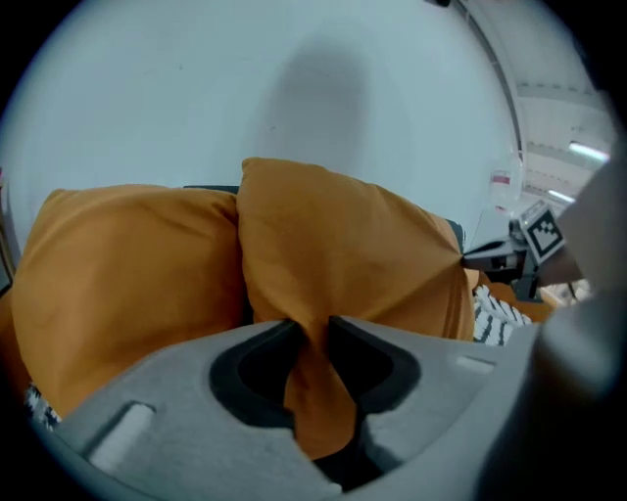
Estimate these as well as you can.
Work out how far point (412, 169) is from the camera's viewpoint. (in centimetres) Roughly 41.9 cm
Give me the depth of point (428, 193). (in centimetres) Roughly 47.8 cm
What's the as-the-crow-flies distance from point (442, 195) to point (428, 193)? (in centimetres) Roughly 11.4 cm
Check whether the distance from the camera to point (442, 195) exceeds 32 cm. Yep
